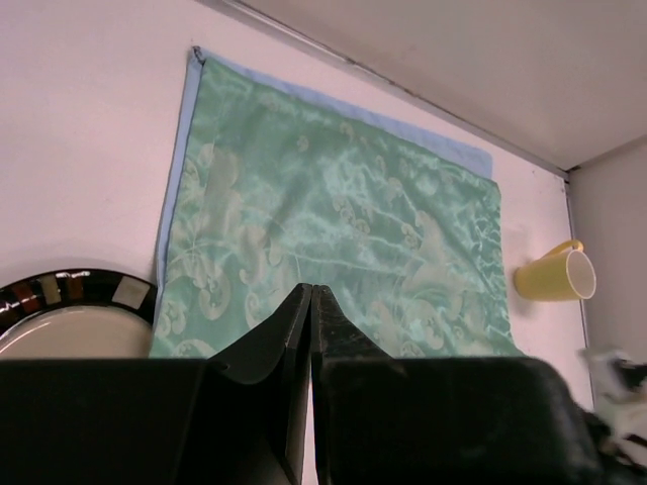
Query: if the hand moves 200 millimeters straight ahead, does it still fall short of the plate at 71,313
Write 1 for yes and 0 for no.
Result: 0
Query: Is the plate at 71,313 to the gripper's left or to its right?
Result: From what I can see, left.
